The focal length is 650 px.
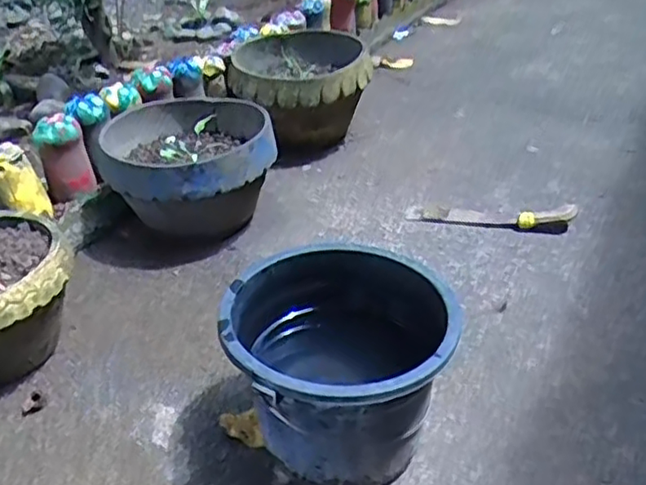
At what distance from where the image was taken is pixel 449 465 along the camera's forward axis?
0.814 meters

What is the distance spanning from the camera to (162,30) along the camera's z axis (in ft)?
8.426

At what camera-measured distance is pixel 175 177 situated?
3.597 feet

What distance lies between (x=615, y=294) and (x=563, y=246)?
0.144 metres

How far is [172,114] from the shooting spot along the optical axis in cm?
134.8

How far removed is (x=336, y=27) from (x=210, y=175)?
109.8cm

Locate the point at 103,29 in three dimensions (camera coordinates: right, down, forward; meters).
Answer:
(-0.711, -0.687, 2.091)

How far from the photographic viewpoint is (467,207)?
4.298 feet

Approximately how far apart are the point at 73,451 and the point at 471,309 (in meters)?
0.629

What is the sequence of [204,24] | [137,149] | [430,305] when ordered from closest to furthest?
[430,305], [137,149], [204,24]

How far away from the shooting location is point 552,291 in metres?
1.084

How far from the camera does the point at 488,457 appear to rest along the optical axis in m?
0.823

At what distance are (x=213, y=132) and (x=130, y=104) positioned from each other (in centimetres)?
19.1

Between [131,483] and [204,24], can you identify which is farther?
[204,24]

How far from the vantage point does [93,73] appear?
2.068 metres

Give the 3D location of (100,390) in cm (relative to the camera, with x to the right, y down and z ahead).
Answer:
(-32.1, 21.4, 93.4)

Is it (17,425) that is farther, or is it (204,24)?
(204,24)

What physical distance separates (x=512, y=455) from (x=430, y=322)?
211 mm

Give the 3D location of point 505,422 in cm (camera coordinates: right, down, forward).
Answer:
(24.5, 24.2, 87.1)

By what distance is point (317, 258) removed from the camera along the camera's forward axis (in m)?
0.849

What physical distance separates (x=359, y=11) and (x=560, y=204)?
4.068 feet

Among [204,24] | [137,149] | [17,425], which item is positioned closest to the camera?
[17,425]

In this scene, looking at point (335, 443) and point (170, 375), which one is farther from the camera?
point (170, 375)
